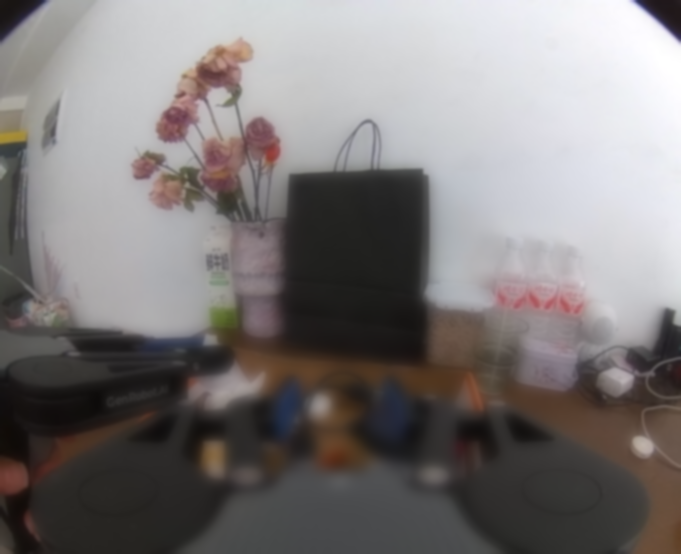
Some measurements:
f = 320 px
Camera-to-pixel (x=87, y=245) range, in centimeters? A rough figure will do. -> roughly 105 cm
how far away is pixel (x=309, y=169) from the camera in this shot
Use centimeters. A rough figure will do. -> roughly 62 cm
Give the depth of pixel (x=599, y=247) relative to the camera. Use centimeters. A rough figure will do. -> roughly 45 cm
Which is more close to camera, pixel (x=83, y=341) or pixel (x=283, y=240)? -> pixel (x=83, y=341)
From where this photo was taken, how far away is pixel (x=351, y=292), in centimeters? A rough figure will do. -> roughly 54 cm
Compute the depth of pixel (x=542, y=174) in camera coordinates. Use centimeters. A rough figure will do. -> roughly 46 cm
